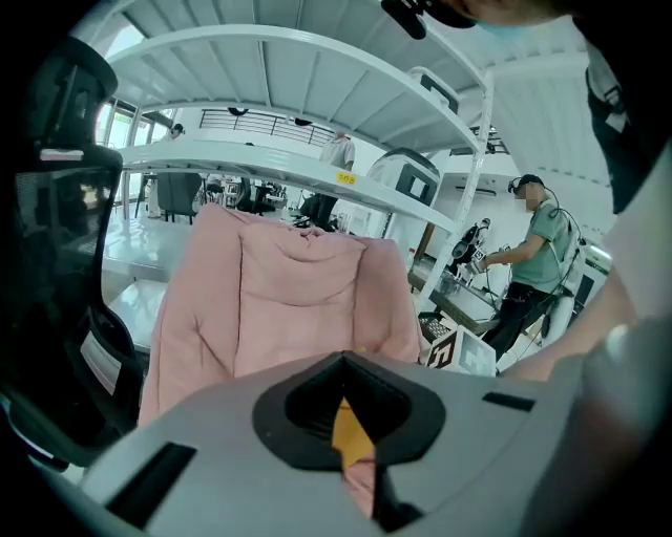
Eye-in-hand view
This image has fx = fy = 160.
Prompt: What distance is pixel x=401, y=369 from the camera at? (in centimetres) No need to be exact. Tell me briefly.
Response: Maybe 8 centimeters.

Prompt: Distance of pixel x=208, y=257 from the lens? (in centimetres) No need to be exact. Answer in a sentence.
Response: The depth is 30 centimeters.

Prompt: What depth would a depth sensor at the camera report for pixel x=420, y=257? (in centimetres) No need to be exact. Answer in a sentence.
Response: Pixel x=420, y=257 sits about 413 centimeters away.

